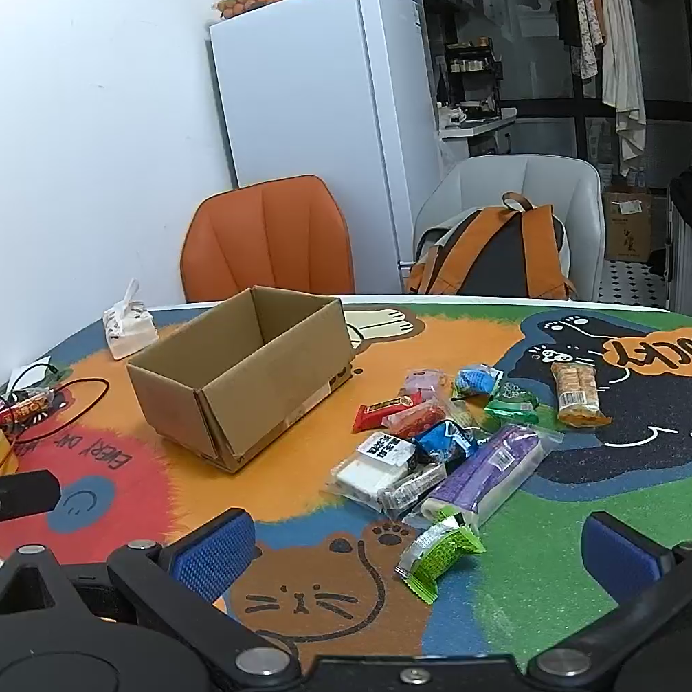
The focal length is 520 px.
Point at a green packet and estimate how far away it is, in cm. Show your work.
Location: (447, 540)
Edge pixels: (408, 586), (467, 528)
Size in the image = sqrt((467 - 408)**2 + (586 - 528)**2) = 83 px
Actual size ~ 5.9 cm
Depth = focal length * actual size / size in the image = 520 * 5.9 / 83 = 37.0 cm
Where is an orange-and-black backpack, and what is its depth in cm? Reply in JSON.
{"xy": [501, 252], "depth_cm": 101.4}
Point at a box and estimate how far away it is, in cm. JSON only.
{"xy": [222, 385], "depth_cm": 43.9}
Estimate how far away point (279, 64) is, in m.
1.195
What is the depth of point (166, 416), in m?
0.489
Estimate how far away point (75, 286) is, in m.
0.969
